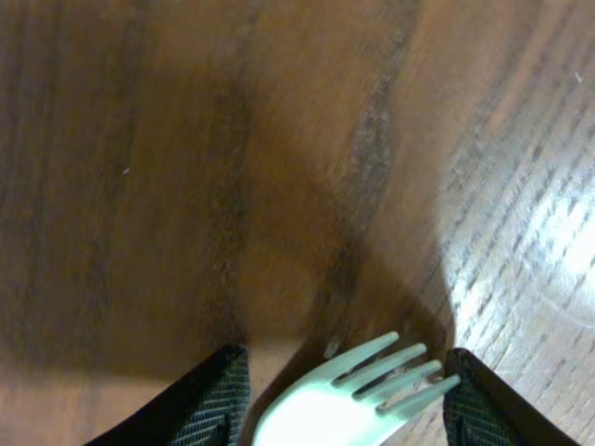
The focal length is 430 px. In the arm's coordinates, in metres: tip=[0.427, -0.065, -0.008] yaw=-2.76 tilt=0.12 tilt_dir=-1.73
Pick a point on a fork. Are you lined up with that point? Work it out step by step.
Fork: pixel (328, 421)
Where the gripper would land: (343, 380)
Gap right in the image ≈ -0.003 m
Gap up in the image ≈ -0.011 m
Image right, in the arm's axes = (cos(yaw), sin(yaw)) = (cos(-2.76), sin(-2.76)) = (-0.928, -0.372)
Image up, in the arm's axes = (-sin(yaw), cos(yaw)) = (0.372, -0.928)
Move = gap right × image right + gap up × image up = -0.003 × (-0.928, -0.372) + (-0.011) × (0.372, -0.928) = (-0.001, 0.011) m
Goal = tip + move = (0.427, -0.065) + (-0.001, 0.011) = (0.426, -0.054) m
Length of the move = √((-0.001)² + 0.011²) = 0.011 m
Lined up (within 0.02 m)? 0.011 < 0.02, so yes
